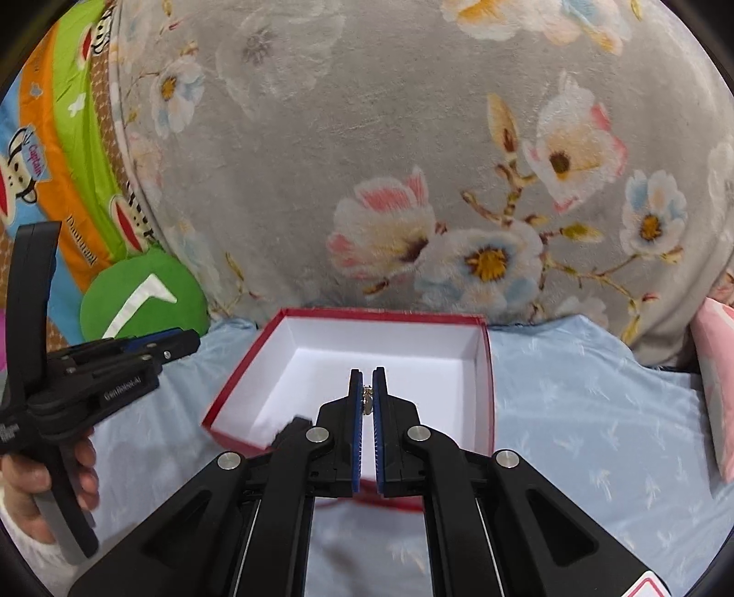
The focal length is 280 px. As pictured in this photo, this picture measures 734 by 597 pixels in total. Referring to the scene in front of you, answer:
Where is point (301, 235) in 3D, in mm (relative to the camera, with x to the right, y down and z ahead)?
(-112, -122, 454)

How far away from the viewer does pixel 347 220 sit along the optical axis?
417 mm

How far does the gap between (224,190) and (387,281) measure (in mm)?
335

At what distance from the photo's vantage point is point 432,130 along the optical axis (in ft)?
0.994

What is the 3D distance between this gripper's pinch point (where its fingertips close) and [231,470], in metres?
0.082

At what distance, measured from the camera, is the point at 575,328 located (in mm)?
415

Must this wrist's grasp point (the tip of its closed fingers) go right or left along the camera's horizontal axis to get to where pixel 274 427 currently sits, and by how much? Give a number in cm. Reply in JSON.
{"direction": "left", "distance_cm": 13.9}

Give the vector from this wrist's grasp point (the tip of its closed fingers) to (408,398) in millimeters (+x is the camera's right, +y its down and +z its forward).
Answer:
(54, 92, 261)

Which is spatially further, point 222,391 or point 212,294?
point 212,294

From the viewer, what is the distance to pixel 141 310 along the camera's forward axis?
504mm

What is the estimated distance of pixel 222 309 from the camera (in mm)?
638

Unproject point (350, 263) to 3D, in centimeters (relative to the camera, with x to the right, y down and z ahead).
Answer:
(-3.1, -7.5, 47.3)

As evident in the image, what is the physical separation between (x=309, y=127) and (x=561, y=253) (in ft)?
1.366

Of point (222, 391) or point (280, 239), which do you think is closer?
point (222, 391)

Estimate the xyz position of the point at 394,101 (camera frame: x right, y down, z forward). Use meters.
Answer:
(0.032, -0.257, 0.285)

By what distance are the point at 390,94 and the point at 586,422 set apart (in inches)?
20.62

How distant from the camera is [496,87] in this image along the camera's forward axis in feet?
0.804

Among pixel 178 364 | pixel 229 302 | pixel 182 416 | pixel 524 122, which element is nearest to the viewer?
pixel 524 122

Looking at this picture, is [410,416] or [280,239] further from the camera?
[280,239]

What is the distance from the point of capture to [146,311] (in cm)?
51.2

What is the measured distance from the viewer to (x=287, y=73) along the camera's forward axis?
0.907ft

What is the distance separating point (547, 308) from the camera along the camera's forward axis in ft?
1.452

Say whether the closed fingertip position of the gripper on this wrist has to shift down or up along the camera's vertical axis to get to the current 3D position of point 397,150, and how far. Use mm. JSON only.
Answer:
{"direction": "up", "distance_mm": 242}

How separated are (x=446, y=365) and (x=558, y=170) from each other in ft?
1.105

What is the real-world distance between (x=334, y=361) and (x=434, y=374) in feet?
0.544

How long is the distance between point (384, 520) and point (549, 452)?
9.08 inches

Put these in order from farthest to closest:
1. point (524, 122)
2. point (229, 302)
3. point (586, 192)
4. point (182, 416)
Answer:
point (229, 302) → point (182, 416) → point (586, 192) → point (524, 122)
